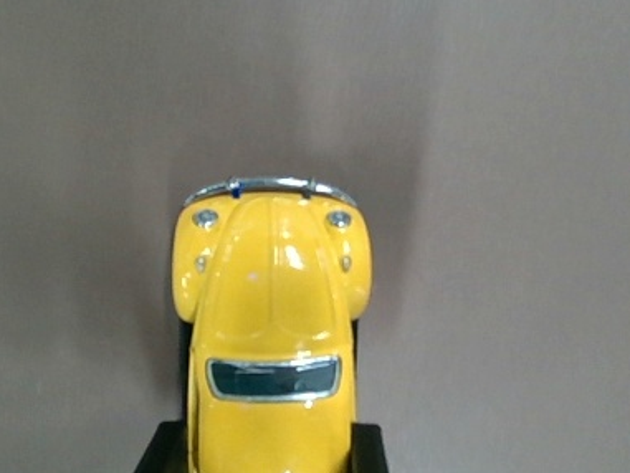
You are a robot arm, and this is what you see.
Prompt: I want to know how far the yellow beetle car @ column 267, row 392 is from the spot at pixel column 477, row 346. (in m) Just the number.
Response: 0.068

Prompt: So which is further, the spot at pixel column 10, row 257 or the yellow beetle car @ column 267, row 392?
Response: spot at pixel column 10, row 257

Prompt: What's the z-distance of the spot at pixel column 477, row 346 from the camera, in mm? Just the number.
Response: 180

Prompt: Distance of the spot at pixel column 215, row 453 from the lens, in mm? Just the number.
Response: 143

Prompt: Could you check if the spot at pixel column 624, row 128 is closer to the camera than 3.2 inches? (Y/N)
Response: N

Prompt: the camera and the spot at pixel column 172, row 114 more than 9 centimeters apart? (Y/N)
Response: Y

